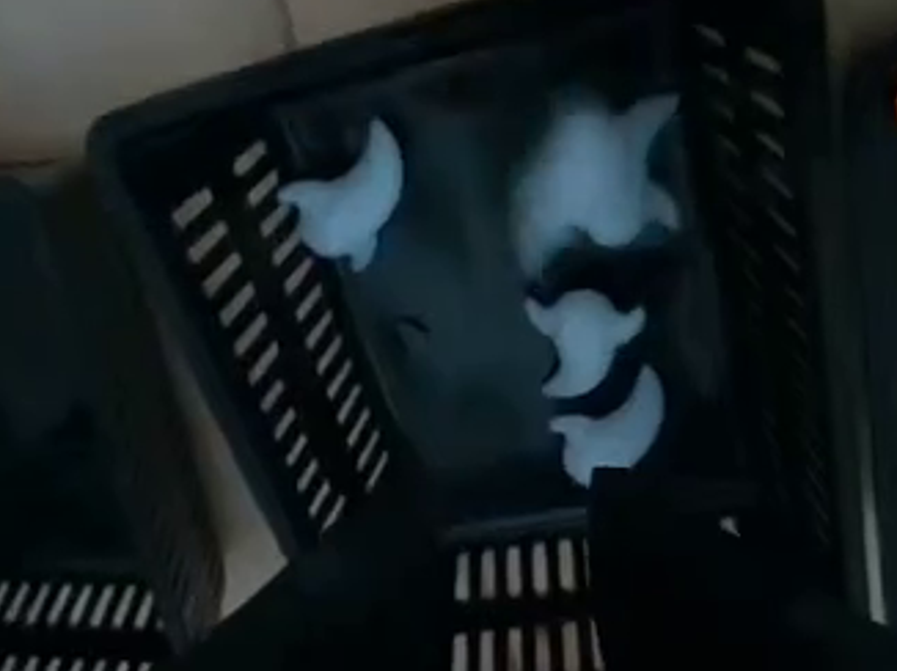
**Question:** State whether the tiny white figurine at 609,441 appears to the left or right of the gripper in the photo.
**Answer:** right

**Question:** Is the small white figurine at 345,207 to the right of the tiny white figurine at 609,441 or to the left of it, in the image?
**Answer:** left

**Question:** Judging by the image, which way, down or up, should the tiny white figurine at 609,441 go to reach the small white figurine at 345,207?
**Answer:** up

